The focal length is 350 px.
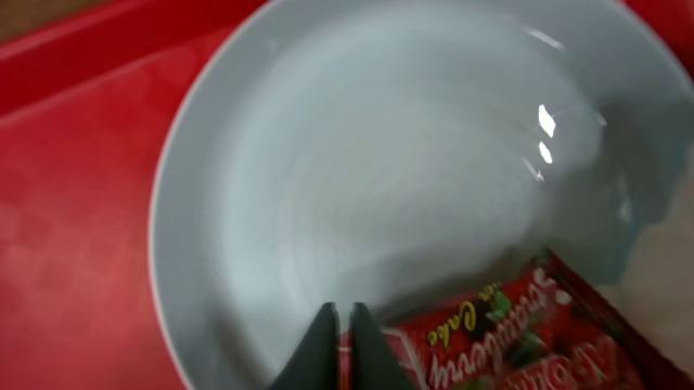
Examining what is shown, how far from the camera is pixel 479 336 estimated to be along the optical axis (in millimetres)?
98

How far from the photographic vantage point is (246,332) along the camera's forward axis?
125 mm

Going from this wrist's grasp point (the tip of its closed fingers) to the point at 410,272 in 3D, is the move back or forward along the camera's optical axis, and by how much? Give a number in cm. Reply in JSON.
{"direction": "forward", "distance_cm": 3.2}

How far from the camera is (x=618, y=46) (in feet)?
0.37

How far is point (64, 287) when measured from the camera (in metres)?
0.12

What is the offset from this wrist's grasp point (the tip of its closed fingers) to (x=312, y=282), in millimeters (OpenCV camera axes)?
(-11, -3, 30)

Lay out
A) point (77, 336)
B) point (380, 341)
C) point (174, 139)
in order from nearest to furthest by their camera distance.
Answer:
point (380, 341), point (174, 139), point (77, 336)

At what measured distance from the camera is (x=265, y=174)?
0.12 m

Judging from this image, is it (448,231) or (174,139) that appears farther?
(448,231)

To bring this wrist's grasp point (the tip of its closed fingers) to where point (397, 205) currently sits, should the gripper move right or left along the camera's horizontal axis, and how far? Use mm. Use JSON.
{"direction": "right", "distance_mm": 19}

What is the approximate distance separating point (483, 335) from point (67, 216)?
14.2 centimetres

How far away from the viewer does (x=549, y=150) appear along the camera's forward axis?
0.13 m

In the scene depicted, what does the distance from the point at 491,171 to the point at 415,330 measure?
0.207 ft

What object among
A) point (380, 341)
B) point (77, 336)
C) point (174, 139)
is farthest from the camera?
point (77, 336)

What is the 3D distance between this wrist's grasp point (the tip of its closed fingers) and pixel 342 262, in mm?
32

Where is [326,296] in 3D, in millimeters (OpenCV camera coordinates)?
(-7, 36, 126)

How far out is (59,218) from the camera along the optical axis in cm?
12.2

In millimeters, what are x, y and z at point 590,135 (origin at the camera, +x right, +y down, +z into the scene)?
(89, -22, 128)

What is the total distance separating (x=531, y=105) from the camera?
127mm

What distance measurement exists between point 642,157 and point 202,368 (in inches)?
6.55

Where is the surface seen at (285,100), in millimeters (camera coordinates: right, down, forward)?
(-21, -33, 120)

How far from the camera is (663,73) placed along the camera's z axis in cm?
11.2

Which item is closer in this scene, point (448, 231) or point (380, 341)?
point (380, 341)

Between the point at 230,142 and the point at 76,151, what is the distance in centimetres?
5.6

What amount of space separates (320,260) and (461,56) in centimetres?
8.8

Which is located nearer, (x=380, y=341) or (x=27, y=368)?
(x=380, y=341)
